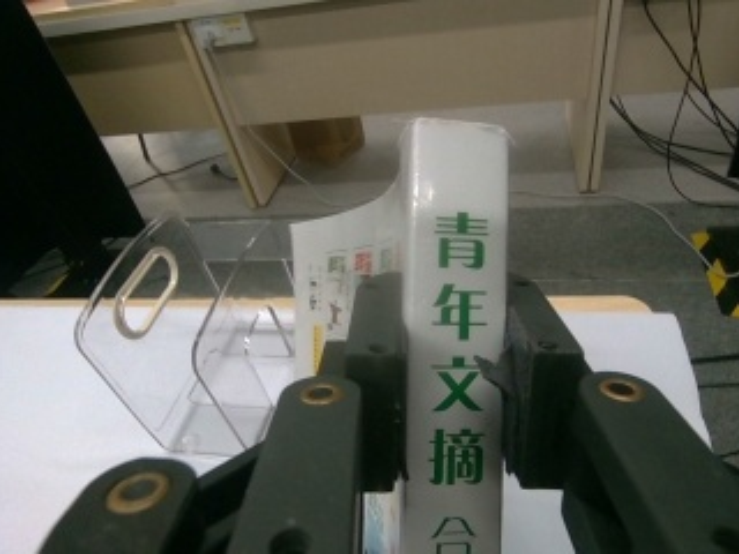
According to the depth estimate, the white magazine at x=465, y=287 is 9.0 cm from the camera.
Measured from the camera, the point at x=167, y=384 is 41.0 cm away.
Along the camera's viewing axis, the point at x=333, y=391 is 7.1 cm out.
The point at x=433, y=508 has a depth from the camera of 8.8 cm.
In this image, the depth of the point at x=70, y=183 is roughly 152.3 cm.
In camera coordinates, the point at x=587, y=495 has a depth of 6.8 cm.
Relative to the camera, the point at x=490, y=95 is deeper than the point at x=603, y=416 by 140.5 cm.
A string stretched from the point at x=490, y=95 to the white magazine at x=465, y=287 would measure 151.8 cm.
